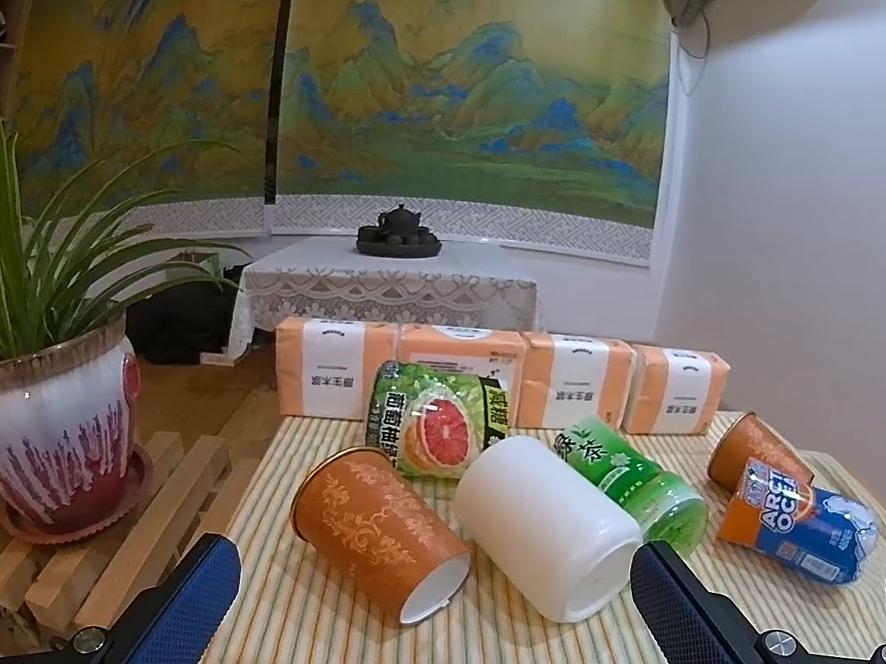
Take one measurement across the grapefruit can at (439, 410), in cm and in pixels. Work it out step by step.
True span ≈ 7.4 cm
Opposite edges: (426, 475), (447, 372)
Span in pixels = √((447 - 426)² + (475 - 372)²) = 105 px
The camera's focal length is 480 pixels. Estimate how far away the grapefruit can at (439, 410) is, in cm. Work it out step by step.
Distance from the camera = focal length · true span / span in pixels = 480 · 7.4 / 105 = 33.8 cm
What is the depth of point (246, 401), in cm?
112.7
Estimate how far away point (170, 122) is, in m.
1.426
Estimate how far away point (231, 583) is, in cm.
10.1
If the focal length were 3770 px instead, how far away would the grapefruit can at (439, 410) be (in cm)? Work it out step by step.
Distance from the camera = focal length · true span / span in pixels = 3770 · 7.4 / 105 = 265.7 cm
